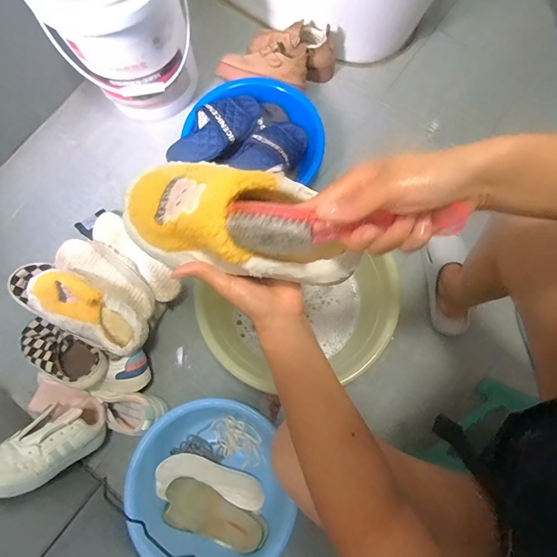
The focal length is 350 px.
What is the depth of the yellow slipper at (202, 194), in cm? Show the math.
Opposite edges: (125, 228), (360, 255)
Physical span across the line of sight ≈ 22.8 cm
Span in the image = sqrt((360 - 125)^2 + (255 - 228)^2) = 237 px
Depth = focal length * physical span / span in the image = 350 * 22.8 / 237 = 33.7 cm
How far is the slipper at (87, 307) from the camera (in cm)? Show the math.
Opposite edges: (30, 280), (145, 341)
Physical span across the line of sight ≈ 26.4 cm
Span in the image = sqrt((145 - 30)^2 + (341 - 280)^2) = 130 px
Depth = focal length * physical span / span in the image = 350 * 26.4 / 130 = 71.1 cm
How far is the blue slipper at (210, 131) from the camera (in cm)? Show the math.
Opposite edges: (166, 160), (259, 103)
Physical span across the line of sight ≈ 26.6 cm
Span in the image = sqrt((259 - 166)^2 + (160 - 103)^2) = 109 px
Depth = focal length * physical span / span in the image = 350 * 26.6 / 109 = 85.4 cm
